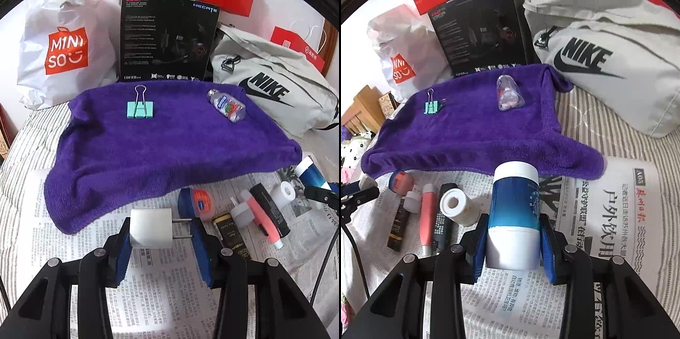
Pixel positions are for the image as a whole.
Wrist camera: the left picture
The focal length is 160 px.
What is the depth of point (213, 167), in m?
0.167
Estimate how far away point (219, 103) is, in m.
0.263
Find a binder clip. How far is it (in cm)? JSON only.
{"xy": [140, 108], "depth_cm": 23.5}
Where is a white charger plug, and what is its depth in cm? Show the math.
Location: (150, 228)
Edge pixels: (160, 208), (160, 248)
Size in the image = 248 - 208 = 40 px
Real size: about 2.7 cm
Depth = focal length * real size / size in the image = 160 * 2.7 / 40 = 10.8 cm
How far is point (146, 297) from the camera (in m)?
0.114
